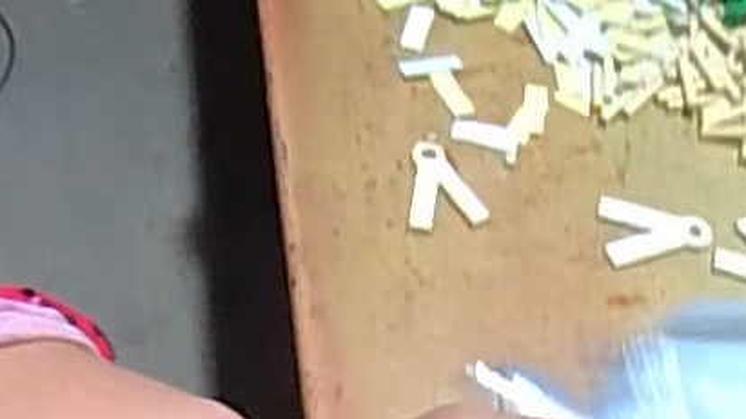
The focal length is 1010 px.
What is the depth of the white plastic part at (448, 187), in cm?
40.5
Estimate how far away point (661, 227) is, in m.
0.403
